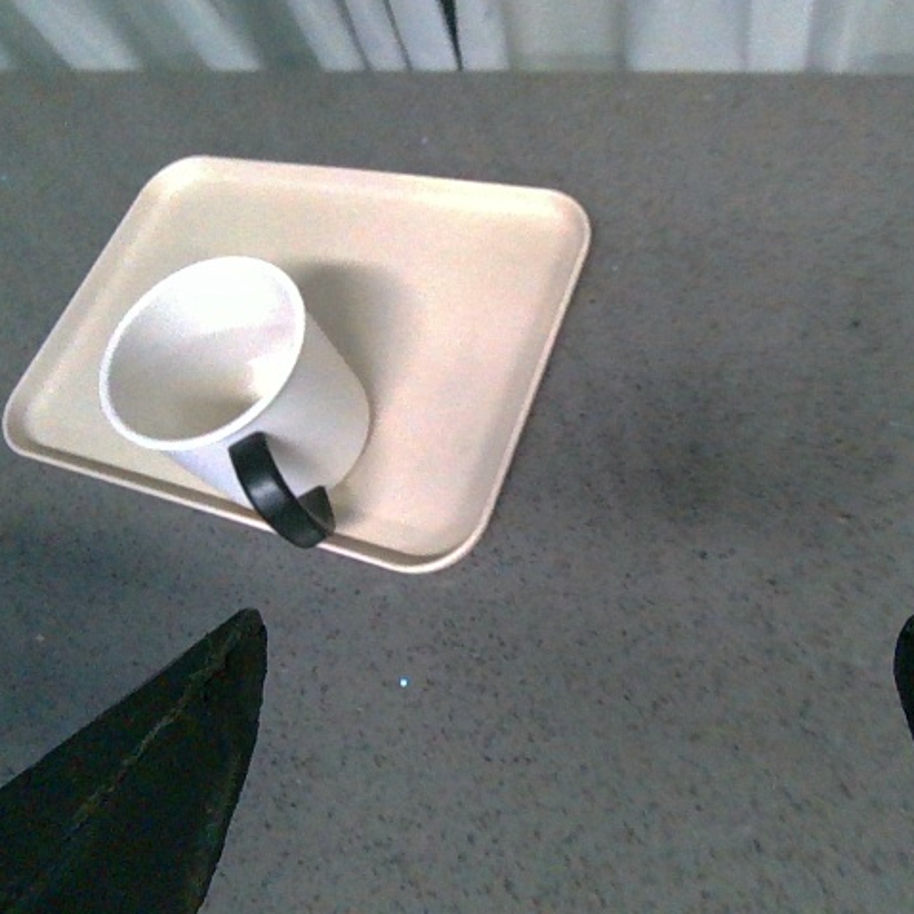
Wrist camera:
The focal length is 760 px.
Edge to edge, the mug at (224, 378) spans 4.7 inches.
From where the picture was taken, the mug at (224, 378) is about 15.1 inches away.
